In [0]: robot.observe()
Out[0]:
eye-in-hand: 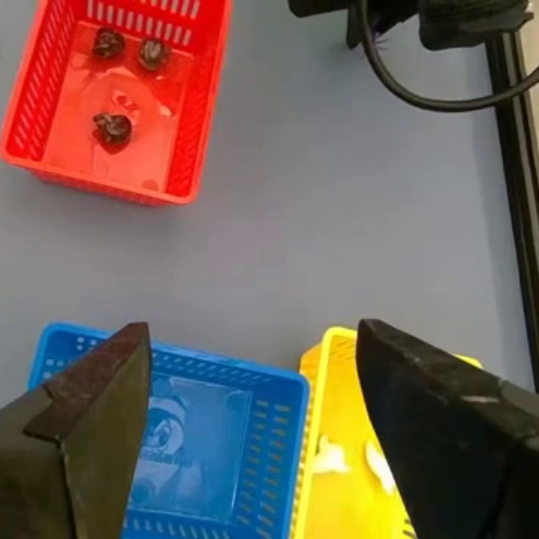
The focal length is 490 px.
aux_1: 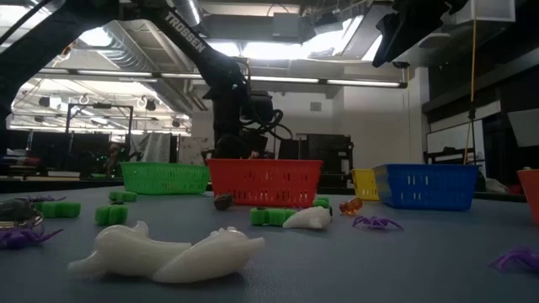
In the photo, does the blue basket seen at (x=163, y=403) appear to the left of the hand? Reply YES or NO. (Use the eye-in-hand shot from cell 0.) YES.
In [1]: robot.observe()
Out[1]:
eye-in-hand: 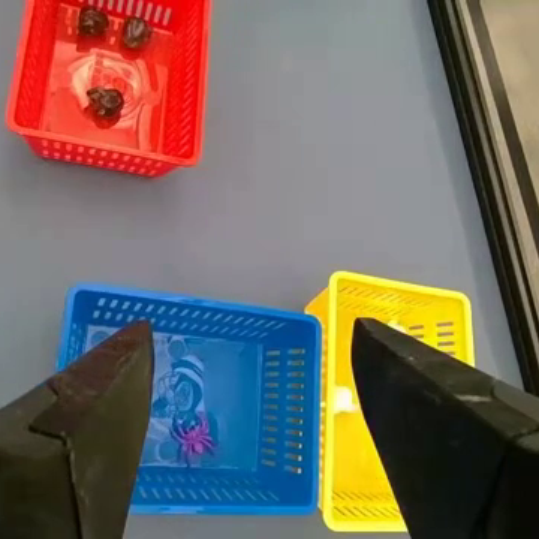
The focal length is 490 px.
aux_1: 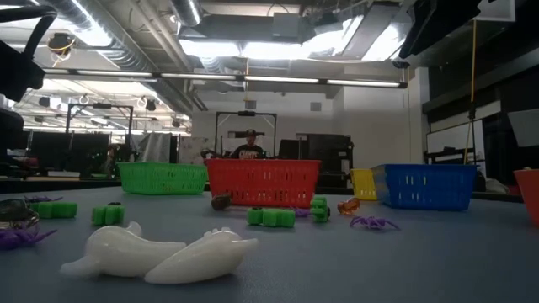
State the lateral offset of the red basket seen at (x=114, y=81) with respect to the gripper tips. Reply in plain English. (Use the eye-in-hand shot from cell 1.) Maybe 3.0 in left.
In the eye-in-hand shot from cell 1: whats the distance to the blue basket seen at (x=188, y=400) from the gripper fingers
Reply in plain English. It measures 8.7 in.
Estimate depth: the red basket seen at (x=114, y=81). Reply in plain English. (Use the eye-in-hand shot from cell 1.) It's 13.9 in away.
